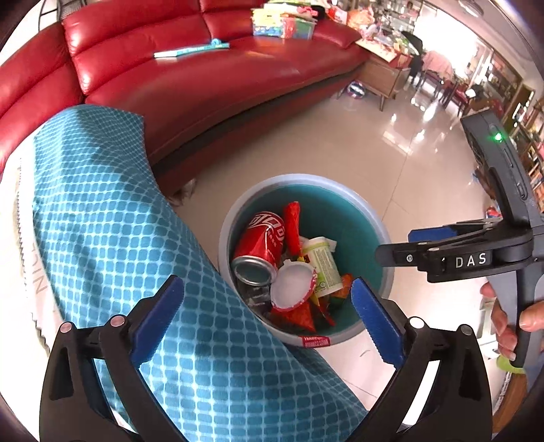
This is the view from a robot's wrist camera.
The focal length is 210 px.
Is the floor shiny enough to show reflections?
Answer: Yes, it is.
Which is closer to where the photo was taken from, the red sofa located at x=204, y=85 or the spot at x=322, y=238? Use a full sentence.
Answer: Between the red sofa located at x=204, y=85 and the spot at x=322, y=238, the one that comes first in depth is the spot at x=322, y=238.
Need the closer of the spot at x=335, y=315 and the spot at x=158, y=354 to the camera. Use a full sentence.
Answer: Of the spot at x=335, y=315 and the spot at x=158, y=354, nearest the camera position is the spot at x=158, y=354.
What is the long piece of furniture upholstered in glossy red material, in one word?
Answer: Sofa
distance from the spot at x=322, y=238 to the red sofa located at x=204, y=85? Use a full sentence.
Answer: The distance of the spot at x=322, y=238 from the red sofa located at x=204, y=85 is about 0.526 m.
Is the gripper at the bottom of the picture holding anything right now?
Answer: No, its jaws are open and not holding anything.
